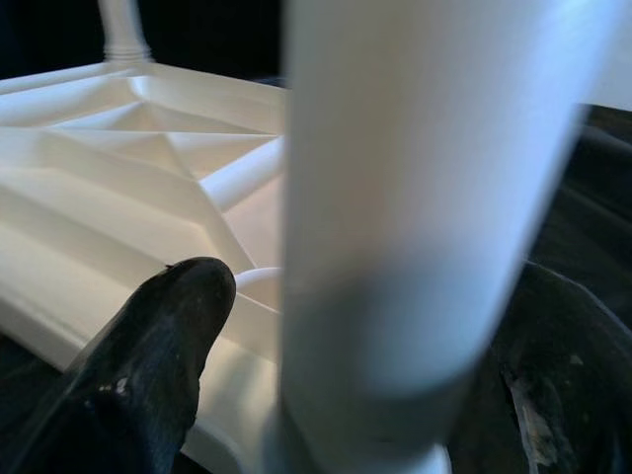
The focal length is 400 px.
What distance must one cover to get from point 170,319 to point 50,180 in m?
0.230

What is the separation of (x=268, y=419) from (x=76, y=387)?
5.8cm

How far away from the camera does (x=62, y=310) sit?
145mm

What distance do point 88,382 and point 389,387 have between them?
0.147 feet

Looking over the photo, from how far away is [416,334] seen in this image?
0.201 feet

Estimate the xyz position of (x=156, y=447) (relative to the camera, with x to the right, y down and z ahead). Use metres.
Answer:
(-0.025, 0.034, 0.062)

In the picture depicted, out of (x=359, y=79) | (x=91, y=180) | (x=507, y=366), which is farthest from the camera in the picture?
(x=91, y=180)

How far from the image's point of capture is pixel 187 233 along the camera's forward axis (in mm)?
202

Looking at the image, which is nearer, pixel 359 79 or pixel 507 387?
pixel 359 79

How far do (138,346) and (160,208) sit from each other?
0.170 meters

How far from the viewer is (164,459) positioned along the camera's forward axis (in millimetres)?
63

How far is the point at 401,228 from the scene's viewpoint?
0.179ft

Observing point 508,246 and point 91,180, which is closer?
point 508,246

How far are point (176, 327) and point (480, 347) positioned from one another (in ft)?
0.179

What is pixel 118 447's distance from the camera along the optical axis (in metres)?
0.060

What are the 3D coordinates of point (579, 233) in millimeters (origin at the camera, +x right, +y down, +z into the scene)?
(188, 0, 283)

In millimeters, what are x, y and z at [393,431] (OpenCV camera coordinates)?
(14, 35, 70)

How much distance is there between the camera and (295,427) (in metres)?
0.086

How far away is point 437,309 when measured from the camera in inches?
2.37

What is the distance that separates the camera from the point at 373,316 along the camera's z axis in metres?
0.060

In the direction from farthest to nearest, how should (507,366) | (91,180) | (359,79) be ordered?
(91,180) > (507,366) > (359,79)
